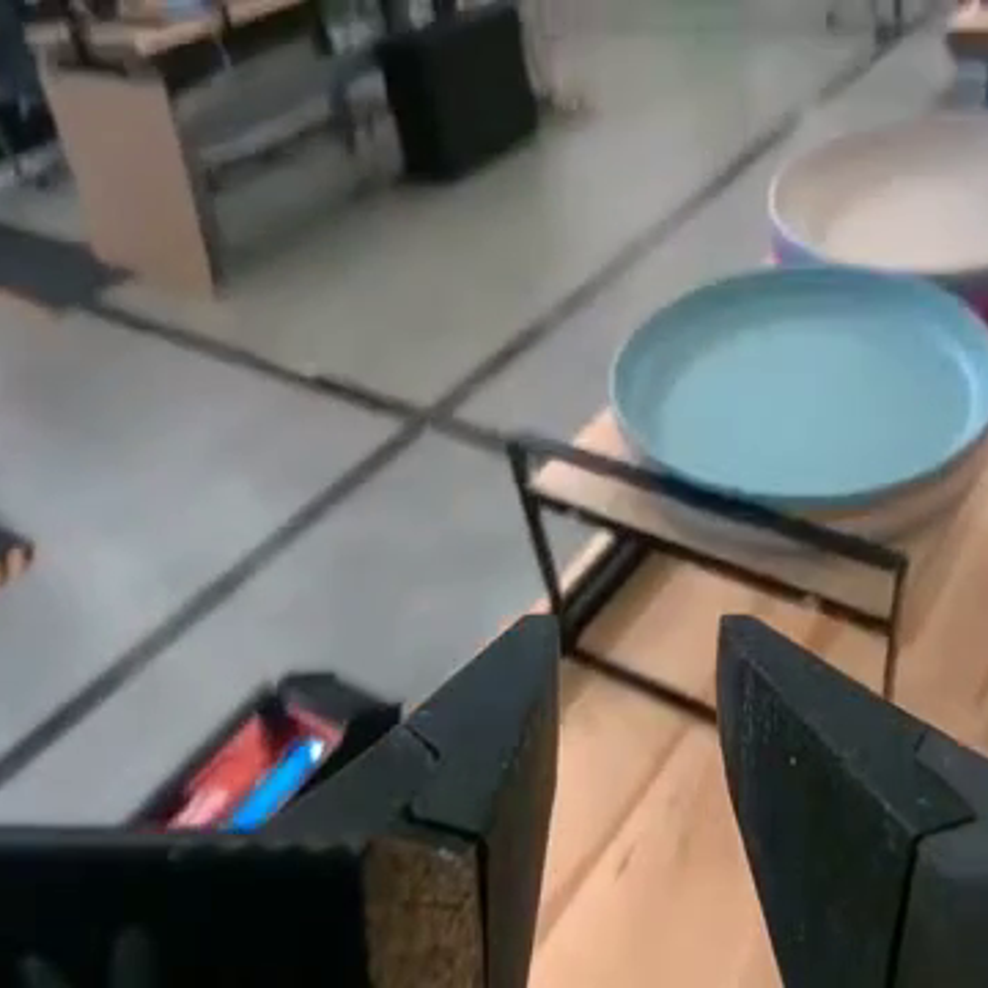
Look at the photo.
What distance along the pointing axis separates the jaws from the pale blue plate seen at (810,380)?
0.359 metres
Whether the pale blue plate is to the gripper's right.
Yes
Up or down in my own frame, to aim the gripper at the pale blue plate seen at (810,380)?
Down
